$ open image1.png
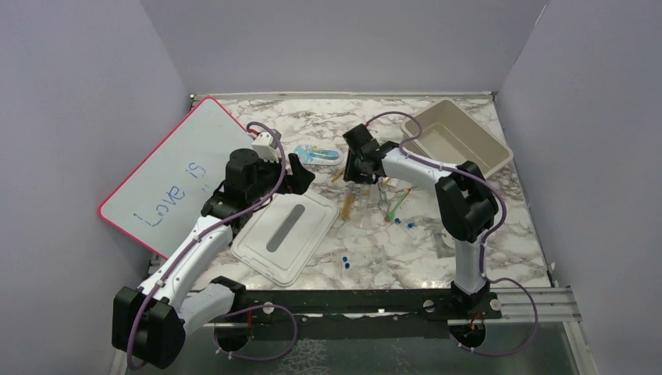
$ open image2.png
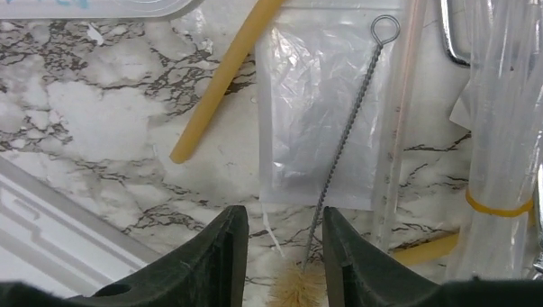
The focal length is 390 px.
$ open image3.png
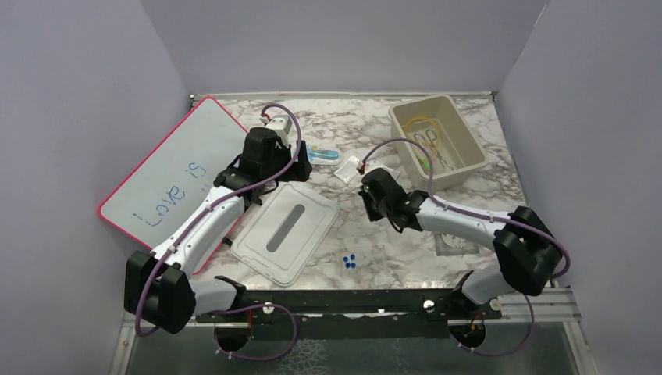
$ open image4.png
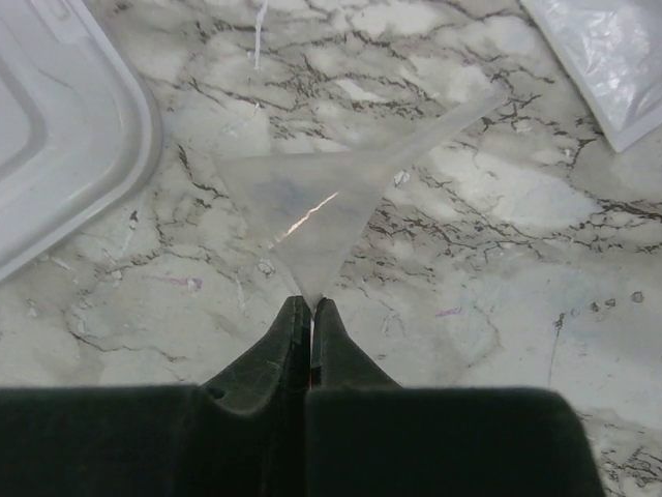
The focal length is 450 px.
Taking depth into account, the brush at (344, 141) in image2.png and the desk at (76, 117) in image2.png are 5.3 inches apart.
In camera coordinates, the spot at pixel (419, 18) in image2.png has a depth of 5.3 inches.
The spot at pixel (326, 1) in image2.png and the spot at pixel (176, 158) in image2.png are 3.9 inches apart.
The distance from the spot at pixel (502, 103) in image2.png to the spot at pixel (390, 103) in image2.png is 1.6 inches.
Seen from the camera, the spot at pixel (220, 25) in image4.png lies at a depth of 7.2 inches.
